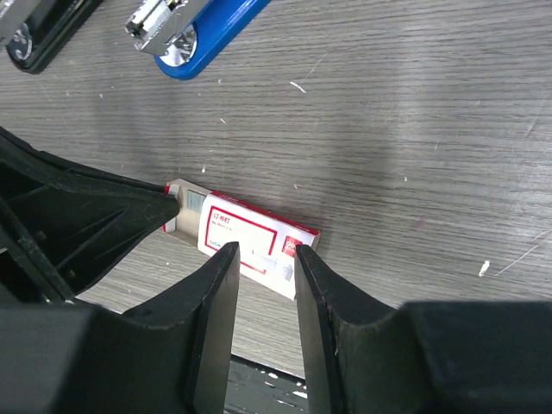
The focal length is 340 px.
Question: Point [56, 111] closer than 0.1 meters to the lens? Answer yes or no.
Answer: no

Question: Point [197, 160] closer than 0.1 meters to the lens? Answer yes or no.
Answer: no

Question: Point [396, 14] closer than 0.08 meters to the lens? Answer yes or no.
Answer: no

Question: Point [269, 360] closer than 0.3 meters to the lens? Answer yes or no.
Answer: yes

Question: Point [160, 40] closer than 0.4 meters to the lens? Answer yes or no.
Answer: yes

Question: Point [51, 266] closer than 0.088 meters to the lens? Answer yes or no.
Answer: no

